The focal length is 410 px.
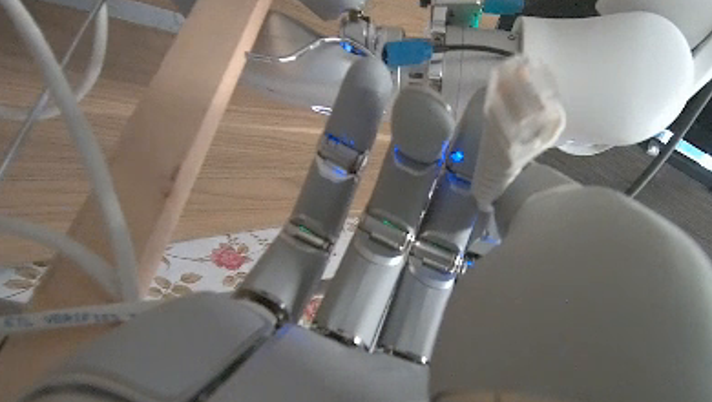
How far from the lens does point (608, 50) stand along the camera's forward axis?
0.752 ft

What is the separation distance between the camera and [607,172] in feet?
5.67

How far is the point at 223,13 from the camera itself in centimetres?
24.7

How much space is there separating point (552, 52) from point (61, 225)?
53.1cm

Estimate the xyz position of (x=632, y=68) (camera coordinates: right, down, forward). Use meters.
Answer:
(0.160, -0.071, 0.224)

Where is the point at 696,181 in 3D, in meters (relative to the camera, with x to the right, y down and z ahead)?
(1.413, -0.083, 1.514)

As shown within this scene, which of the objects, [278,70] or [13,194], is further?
[13,194]

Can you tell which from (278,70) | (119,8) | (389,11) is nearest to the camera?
(278,70)

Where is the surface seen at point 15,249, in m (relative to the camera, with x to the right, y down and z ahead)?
(-0.356, 0.053, 0.494)

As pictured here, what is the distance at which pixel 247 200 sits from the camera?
67.4 cm

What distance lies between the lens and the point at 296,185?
72.8cm

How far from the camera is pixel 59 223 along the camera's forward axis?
20.14 inches

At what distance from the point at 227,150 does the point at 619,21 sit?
0.50 meters

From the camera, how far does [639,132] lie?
232 millimetres

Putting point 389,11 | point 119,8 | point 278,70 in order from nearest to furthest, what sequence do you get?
1. point 278,70
2. point 119,8
3. point 389,11

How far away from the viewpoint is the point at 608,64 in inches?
8.98

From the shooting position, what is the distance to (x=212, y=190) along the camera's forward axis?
62.1 centimetres

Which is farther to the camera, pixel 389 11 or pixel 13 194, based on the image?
pixel 389 11

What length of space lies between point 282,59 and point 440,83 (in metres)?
0.10

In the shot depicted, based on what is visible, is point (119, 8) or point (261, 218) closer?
point (119, 8)

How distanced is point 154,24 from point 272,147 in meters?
0.21

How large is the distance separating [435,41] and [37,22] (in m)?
0.36
